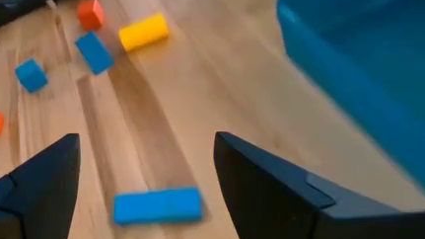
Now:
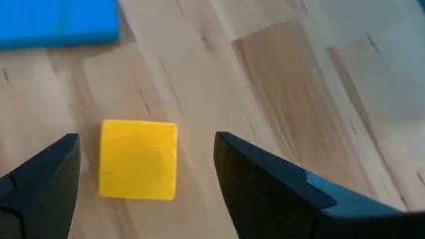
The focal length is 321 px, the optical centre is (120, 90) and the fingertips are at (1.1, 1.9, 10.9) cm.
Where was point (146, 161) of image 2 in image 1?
out of view
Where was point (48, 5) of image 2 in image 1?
[162, 199]
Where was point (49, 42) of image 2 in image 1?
[162, 220]
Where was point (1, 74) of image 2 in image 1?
out of view
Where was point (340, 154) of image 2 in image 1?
out of view
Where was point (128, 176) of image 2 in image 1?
out of view
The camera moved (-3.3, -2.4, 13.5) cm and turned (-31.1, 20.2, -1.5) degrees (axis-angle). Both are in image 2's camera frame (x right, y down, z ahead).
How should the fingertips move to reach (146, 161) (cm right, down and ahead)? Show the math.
Same point in image 1: out of view, so can't triangulate
Depth by eye ≈ 14.0 cm
Right of the camera = (x − centre x) × depth ÷ focal length = (146 − 120) × 14.0 ÷ 321 = 1.1 cm
Down from the camera = (y − centre y) × depth ÷ focal length = (161 − 90) × 14.0 ÷ 321 = 3.1 cm
Offset = (right, down, depth) − fingertips = (1.1, 3.1, 14.0) − (1.1, 1.9, 10.9) = (0.0, 1.2, 3.1) cm
Between the fingers? no
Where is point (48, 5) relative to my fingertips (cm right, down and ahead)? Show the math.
Same point in image 1: (162, 199)
Lens distortion: small
With the camera's turn undone = (162, 199) rotated by (31.1, -20.2, 1.5) degrees = (44, 18)
Parallax in y = 18 − 5 = 13 px
Pixels from centre = 18 − 90 = -72 px
Depth = (focal length × move down − pixels from centre × move ahead) ÷ parallax = (321 × (-2.4) − (-72) × 13.5) ÷ 13 = (-770.4 − (-972)) ÷ 13 = 201.6 ÷ 13 = 15.5 cm
Right of the camera = (x − centre x) × depth ÷ focal length = (48 − 120) × 15.5 ÷ 321 = -3.5 cm
Down from the camera = (y − centre y) × depth ÷ focal length = (5 − 90) × 15.5 ÷ 321 = -4.1 cm
Offset = (right, down, depth) − fingertips = (-3.5, -4.1, 15.5) − (1.1, 1.9, 10.9) = (-4.6, -6.0, 4.6) cm
Between the fingers? no
